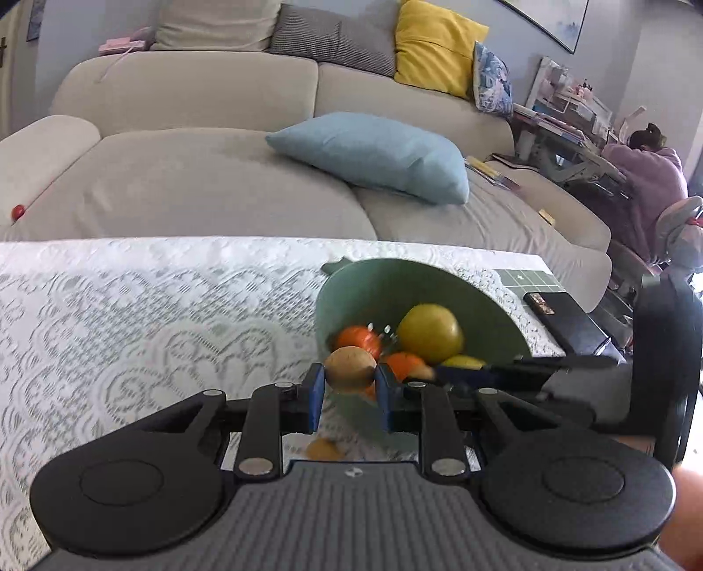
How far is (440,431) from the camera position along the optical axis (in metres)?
0.076

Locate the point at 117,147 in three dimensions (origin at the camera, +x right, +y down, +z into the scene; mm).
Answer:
(-599, -372, 612)

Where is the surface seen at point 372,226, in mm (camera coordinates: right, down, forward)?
(37, -130, 626)

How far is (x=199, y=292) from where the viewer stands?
338 millimetres

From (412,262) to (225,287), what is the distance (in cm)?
20.9

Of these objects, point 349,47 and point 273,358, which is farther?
point 349,47

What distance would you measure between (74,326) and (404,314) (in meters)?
0.364

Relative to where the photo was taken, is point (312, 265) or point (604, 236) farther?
point (604, 236)

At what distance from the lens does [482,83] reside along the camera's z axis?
1.126 m

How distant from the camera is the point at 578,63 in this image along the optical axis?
1223 millimetres

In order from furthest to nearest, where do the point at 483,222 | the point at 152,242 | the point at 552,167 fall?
1. the point at 552,167
2. the point at 483,222
3. the point at 152,242

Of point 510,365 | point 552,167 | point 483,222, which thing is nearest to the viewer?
point 510,365

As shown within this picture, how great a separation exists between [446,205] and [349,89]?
2.151 ft

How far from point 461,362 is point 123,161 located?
74.4 centimetres

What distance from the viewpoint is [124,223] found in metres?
0.409

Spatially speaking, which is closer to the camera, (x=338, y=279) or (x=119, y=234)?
(x=338, y=279)

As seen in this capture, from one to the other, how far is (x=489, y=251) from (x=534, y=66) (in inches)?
58.80

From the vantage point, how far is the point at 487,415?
0.082m

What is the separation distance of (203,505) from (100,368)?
275mm

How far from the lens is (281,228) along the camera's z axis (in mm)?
494

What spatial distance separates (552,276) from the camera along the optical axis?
0.632 meters

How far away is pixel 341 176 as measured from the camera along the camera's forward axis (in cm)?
69.1

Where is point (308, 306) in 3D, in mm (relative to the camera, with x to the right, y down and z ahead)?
(-50, 15, 366)
